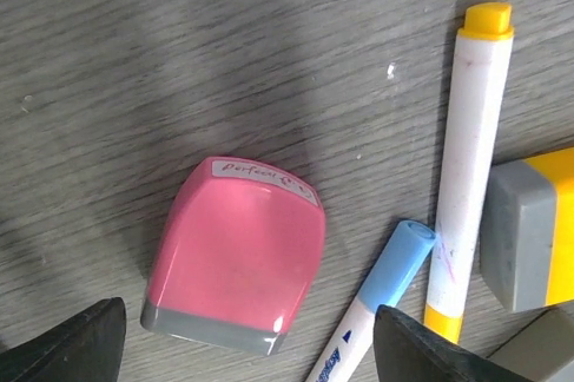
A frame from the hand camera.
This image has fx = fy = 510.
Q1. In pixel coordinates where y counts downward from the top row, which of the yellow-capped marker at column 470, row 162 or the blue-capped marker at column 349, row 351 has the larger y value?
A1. the blue-capped marker

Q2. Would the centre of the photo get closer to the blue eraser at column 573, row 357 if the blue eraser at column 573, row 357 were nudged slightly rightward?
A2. no

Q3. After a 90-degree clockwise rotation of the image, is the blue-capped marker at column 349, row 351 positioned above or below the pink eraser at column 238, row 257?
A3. below

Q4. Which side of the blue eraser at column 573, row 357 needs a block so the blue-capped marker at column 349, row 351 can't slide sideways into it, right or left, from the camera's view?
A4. left

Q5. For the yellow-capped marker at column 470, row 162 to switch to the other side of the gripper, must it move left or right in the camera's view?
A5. left

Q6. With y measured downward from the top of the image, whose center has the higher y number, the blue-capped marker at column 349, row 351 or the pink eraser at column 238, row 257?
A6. the blue-capped marker

